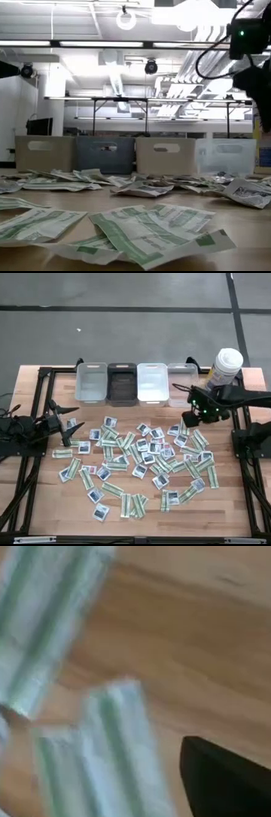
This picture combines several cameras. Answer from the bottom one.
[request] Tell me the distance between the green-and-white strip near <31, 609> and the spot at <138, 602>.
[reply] 46 millimetres
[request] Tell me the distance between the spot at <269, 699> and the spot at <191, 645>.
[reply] 41 millimetres
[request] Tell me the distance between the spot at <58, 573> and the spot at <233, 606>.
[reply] 73 millimetres
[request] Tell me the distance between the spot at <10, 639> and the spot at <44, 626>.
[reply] 17 millimetres
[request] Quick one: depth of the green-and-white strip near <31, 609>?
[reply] 169 millimetres
